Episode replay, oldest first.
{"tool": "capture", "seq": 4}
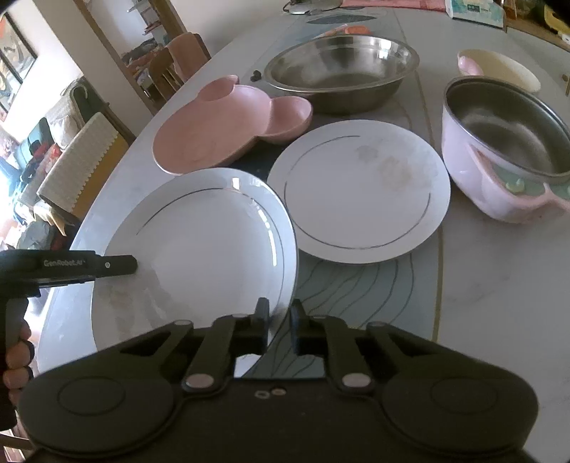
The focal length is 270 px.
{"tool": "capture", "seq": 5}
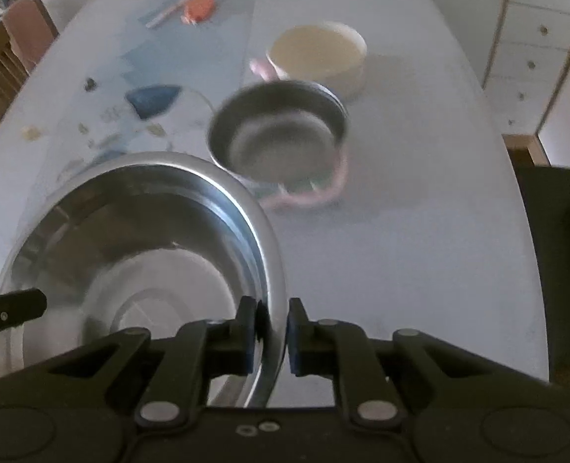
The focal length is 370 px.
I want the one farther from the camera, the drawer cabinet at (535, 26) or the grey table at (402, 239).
The drawer cabinet
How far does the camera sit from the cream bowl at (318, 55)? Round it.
0.43 metres
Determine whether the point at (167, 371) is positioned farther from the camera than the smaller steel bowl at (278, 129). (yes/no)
No
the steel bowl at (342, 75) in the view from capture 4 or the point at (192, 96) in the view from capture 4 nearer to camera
The steel bowl at (342, 75) in the view from capture 4
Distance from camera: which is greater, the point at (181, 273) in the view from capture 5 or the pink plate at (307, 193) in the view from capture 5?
The pink plate at (307, 193) in the view from capture 5
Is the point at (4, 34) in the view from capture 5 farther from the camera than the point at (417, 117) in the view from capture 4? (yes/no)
Yes
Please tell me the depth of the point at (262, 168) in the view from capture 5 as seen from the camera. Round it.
0.35 metres
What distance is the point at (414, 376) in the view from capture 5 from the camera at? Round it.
0.07 metres
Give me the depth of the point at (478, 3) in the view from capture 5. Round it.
0.73 metres
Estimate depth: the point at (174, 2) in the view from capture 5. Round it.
0.61 metres
